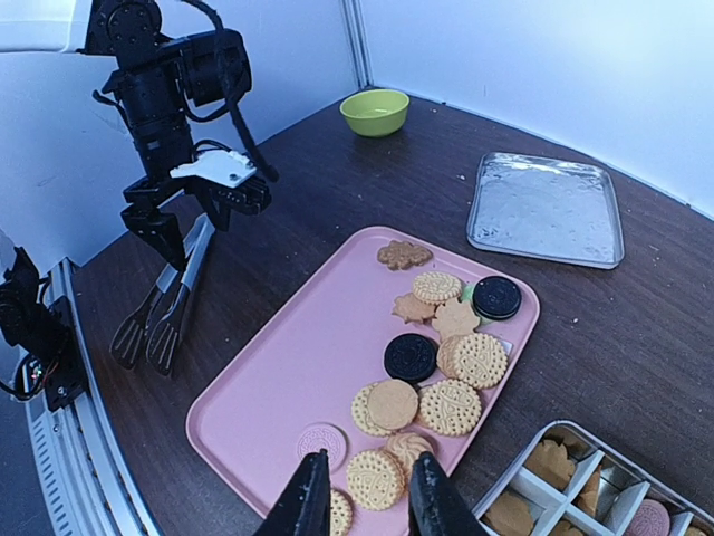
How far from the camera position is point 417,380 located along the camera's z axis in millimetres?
304

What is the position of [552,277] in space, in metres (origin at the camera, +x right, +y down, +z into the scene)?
(0.199, 0.013, 0.362)

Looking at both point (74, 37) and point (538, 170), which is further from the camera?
point (538, 170)

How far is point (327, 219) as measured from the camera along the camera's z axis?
1.566 feet

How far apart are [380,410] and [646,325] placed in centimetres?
27.5

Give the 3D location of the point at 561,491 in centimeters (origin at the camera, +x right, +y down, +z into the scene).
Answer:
(14.1, 16.1, 21.0)

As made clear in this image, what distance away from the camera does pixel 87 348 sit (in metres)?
0.393

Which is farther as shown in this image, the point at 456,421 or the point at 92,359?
the point at 92,359

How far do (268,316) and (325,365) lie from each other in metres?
0.091

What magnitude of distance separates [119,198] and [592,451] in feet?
2.406

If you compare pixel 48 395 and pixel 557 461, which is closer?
pixel 557 461

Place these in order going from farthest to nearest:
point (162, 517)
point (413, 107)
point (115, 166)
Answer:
1. point (413, 107)
2. point (115, 166)
3. point (162, 517)

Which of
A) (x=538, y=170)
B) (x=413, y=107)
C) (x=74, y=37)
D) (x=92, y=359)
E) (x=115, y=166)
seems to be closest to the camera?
(x=74, y=37)

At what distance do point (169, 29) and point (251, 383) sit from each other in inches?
22.04

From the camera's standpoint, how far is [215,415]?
12.38 inches

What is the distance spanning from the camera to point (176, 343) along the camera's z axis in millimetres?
375

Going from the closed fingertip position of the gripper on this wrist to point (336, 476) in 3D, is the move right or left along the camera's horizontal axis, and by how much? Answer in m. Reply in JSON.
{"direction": "left", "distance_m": 0.022}

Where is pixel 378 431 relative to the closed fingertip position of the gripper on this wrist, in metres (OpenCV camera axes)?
(0.011, 0.077, 0.188)

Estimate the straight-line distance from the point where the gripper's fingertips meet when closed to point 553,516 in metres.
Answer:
0.180

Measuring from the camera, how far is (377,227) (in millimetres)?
432

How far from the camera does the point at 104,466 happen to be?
0.943 ft

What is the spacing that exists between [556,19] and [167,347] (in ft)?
2.172

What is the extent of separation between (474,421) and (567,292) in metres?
0.173

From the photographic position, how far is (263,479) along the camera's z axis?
270 millimetres

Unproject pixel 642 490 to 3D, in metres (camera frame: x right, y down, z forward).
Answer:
(0.186, 0.150, 0.172)

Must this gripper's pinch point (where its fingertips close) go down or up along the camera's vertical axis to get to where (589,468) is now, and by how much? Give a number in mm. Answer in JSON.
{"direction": "down", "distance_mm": 79}

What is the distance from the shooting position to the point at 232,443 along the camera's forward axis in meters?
0.295
